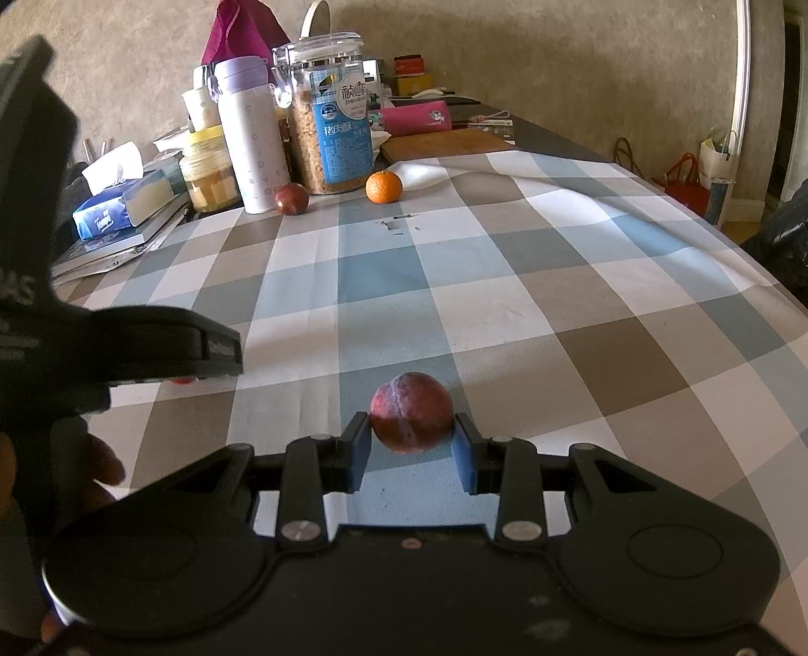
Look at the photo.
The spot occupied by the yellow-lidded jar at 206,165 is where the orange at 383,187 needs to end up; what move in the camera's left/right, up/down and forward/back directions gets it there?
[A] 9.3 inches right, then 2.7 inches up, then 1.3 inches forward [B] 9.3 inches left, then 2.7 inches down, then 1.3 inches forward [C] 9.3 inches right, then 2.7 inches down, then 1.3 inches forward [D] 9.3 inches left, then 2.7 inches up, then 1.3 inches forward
[D]
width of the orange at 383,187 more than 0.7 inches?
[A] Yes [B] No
[A]
